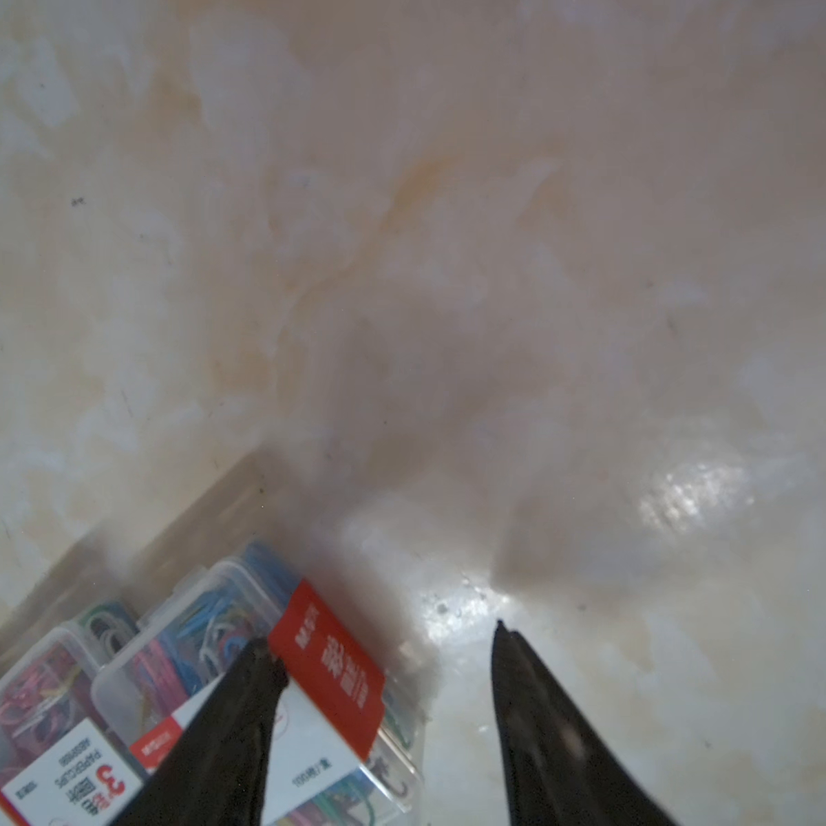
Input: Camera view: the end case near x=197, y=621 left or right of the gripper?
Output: left
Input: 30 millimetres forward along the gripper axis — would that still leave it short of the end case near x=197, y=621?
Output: no
